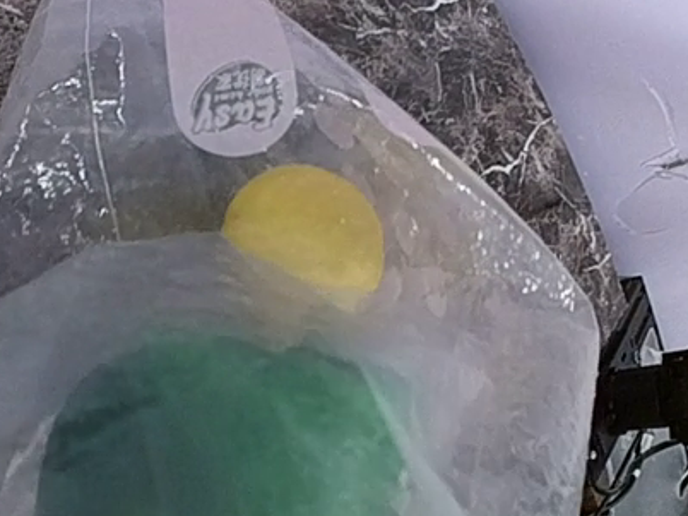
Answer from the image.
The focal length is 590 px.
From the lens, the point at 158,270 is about 0.32 m away.
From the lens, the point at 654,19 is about 0.57 m away.
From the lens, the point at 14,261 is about 0.26 m away.
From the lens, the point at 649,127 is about 0.63 m away.
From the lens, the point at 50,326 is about 0.27 m away.
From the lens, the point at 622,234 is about 0.70 m away.
